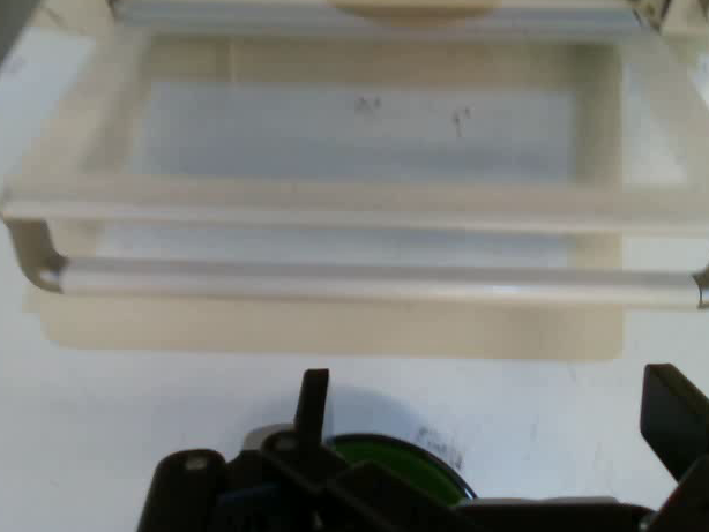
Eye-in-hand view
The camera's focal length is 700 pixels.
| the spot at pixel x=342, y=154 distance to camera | 52.6 cm |
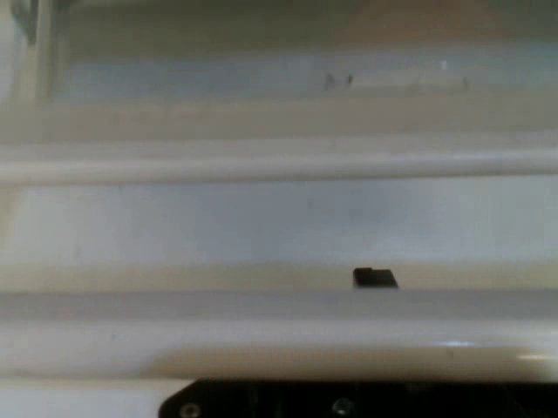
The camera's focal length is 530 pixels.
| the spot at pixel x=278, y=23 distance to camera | 34.9 cm |
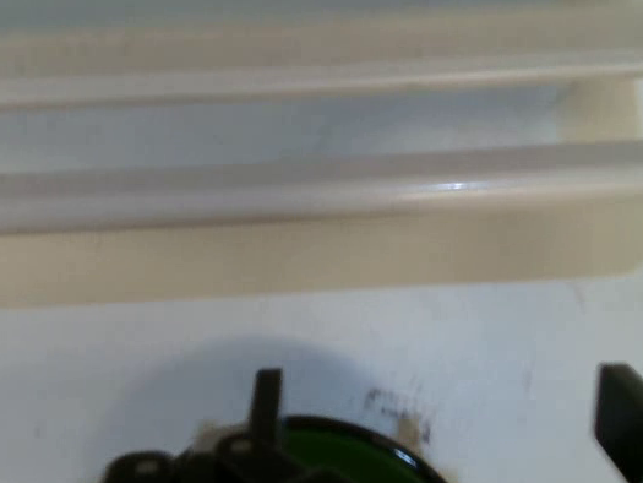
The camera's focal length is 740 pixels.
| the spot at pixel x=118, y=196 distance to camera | 24.5 cm |
